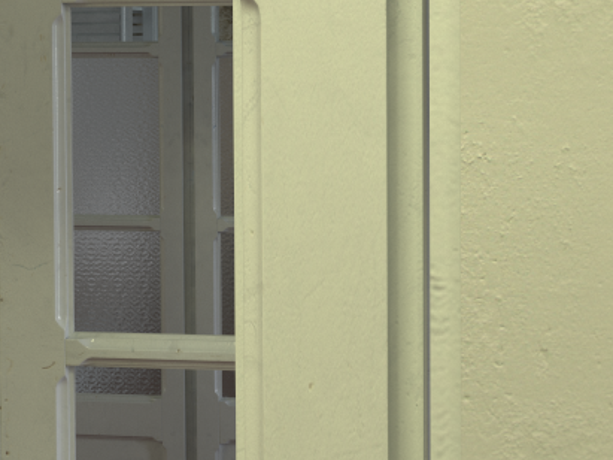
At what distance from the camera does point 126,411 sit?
3.21 metres

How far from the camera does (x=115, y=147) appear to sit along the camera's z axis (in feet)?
10.3

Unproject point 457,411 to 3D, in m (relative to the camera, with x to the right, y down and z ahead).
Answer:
(0.08, 0.09, 0.69)

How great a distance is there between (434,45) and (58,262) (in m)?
1.01

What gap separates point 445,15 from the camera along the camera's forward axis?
0.66 metres

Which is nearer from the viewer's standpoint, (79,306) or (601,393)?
(601,393)

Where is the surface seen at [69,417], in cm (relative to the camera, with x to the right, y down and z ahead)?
(-29, 23, 164)

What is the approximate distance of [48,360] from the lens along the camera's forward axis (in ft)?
5.30

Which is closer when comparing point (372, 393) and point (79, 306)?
point (372, 393)

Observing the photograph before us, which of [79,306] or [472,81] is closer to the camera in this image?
[472,81]

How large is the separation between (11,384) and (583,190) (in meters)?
1.13

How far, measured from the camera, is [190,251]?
124 inches

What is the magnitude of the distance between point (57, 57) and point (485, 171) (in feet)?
3.36

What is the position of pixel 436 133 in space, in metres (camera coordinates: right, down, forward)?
(0.07, -0.05, 0.67)

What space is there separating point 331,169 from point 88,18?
2.51 metres

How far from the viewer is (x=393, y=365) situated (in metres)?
0.72

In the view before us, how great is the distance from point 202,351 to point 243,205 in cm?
91

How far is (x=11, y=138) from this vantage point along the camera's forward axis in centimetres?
158

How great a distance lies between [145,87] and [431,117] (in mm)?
2484

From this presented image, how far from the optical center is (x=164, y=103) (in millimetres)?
3087

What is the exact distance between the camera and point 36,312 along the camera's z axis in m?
1.61

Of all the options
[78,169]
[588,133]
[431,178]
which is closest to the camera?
[588,133]

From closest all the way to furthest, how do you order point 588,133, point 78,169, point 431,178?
point 588,133 → point 431,178 → point 78,169
